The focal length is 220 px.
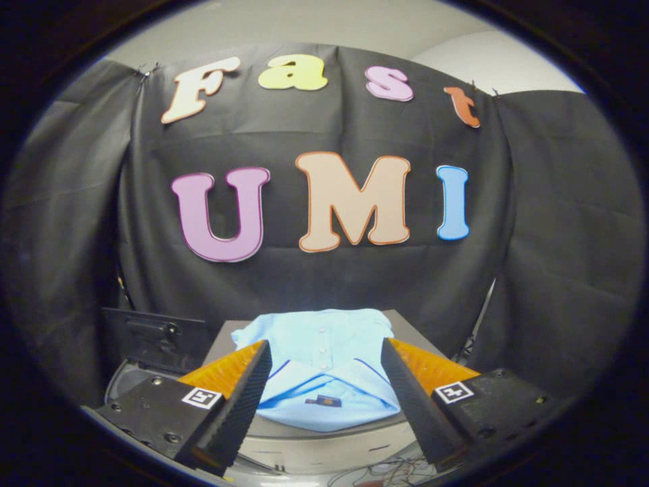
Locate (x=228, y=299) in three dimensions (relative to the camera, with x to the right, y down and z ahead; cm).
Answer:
(-28.7, 19.0, 59.8)

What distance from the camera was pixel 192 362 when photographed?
1.251 feet

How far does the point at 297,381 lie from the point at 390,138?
26.96 inches

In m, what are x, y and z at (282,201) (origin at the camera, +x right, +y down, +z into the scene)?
(-0.108, -0.123, 0.553)

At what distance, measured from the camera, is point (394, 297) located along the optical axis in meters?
0.644

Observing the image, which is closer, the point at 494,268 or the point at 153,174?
the point at 153,174

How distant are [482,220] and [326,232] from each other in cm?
58.2

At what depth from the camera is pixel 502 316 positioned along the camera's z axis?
70.9 cm

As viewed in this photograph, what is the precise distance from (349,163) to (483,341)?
1104mm

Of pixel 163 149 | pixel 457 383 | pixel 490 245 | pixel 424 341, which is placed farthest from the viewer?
pixel 490 245

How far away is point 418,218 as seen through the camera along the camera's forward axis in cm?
61.6

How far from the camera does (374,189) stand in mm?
575

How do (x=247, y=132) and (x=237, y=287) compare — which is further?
(x=237, y=287)

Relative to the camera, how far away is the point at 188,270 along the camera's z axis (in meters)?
0.573

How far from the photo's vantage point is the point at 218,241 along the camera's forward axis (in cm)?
56.2

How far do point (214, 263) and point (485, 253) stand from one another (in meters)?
0.928

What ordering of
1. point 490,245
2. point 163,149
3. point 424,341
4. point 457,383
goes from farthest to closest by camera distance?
point 490,245
point 163,149
point 424,341
point 457,383

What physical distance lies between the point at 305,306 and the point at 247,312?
178 millimetres

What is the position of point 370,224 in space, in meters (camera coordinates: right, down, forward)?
(0.126, -0.061, 0.593)

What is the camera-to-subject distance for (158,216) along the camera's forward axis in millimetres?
534

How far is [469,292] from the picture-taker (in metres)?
0.683

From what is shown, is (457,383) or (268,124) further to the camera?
(268,124)

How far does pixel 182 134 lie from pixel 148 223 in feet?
1.080
